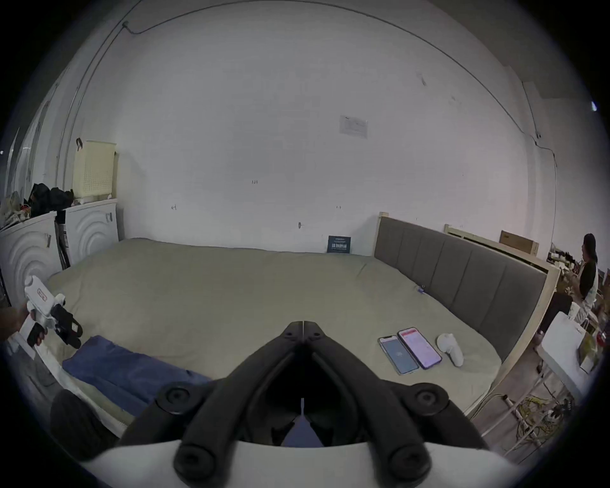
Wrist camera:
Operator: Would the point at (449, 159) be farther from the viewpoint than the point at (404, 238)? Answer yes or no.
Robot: yes
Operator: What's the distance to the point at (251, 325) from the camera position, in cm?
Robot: 48.4
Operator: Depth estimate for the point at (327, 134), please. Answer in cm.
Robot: 112.8
